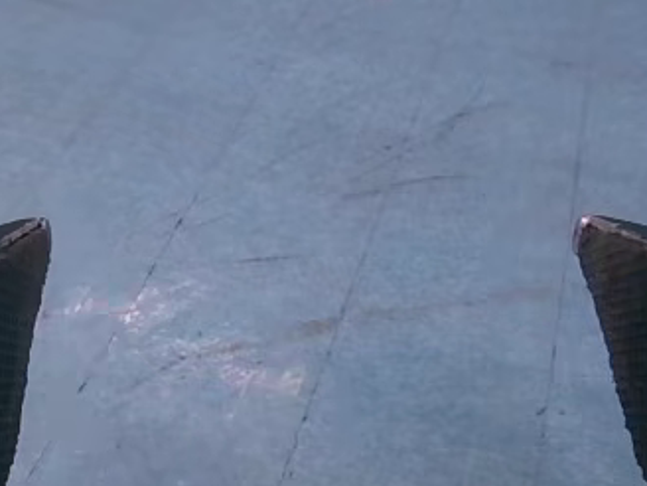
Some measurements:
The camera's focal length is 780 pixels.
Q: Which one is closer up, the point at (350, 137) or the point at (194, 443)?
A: the point at (194, 443)
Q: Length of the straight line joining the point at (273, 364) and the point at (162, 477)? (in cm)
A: 2.7 centimeters
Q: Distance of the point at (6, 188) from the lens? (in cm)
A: 17.3 centimeters
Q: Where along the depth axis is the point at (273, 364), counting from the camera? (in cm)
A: 14.3 centimeters
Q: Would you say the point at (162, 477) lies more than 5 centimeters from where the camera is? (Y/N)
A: Y
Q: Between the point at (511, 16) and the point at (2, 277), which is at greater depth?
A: the point at (511, 16)
